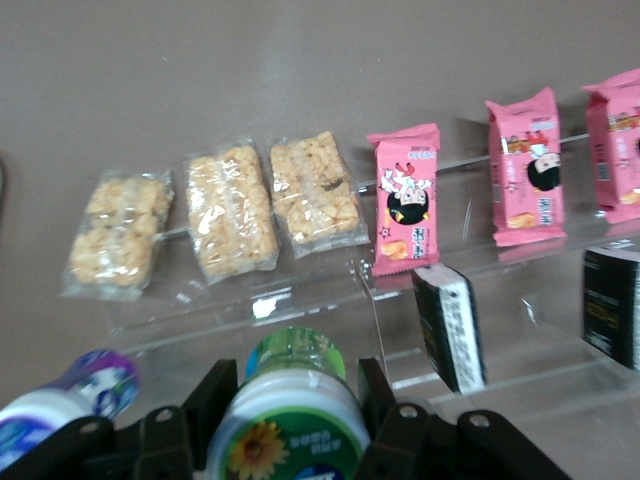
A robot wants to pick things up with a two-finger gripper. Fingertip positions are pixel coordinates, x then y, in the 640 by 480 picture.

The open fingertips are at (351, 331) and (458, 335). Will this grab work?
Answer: No

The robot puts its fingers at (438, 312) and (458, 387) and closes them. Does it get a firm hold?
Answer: No

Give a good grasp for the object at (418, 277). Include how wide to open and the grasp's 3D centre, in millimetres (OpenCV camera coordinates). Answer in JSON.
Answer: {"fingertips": [[394, 325], [491, 310]], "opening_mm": 68, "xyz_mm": [82, 54, 267]}

